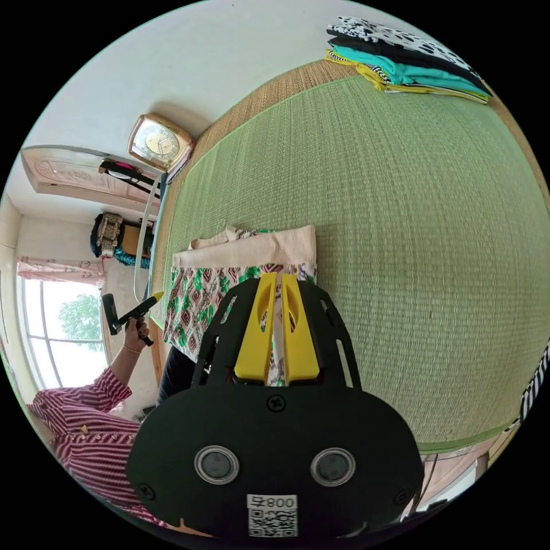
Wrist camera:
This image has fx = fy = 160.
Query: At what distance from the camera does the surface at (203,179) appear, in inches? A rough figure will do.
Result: about 17 in
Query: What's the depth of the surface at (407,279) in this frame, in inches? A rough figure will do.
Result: about 5 in
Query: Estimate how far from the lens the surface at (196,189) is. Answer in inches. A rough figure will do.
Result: about 17 in
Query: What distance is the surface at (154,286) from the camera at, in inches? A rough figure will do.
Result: about 26 in
